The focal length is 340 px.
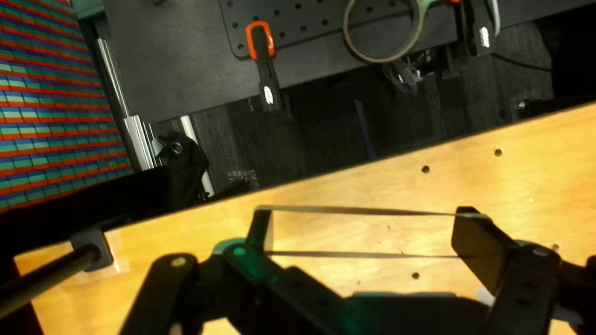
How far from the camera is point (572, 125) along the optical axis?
0.374 m

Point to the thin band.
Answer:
(358,210)

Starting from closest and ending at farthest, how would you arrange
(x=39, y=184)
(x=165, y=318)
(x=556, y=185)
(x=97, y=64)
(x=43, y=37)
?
(x=165, y=318) → (x=556, y=185) → (x=39, y=184) → (x=43, y=37) → (x=97, y=64)

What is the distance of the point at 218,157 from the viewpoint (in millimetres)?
1395

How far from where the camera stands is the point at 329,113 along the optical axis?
1.311 metres

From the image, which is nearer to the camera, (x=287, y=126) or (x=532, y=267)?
(x=532, y=267)

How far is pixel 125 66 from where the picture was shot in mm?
435

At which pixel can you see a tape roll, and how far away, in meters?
(363, 56), 0.391 meters

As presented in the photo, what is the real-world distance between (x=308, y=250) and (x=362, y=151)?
941 mm

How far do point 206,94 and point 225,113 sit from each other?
0.957m

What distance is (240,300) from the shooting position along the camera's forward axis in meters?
0.115

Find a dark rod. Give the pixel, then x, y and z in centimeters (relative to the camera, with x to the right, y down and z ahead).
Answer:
(70, 270), at (-27.8, 12.2, 41.4)

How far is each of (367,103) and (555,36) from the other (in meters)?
0.665

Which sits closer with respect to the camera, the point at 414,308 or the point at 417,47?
the point at 414,308

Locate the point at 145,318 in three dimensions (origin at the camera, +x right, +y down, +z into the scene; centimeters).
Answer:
(-3.8, 3.7, 8.4)

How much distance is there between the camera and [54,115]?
1000 mm

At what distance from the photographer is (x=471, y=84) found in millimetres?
1252

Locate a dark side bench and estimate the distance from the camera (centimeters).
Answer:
(186, 60), 42.4 centimeters

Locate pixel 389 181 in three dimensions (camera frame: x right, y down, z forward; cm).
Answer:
(10.6, 1.4, 40.5)

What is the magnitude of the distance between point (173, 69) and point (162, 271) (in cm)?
37.9

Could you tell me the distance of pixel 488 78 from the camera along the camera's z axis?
48.94 inches
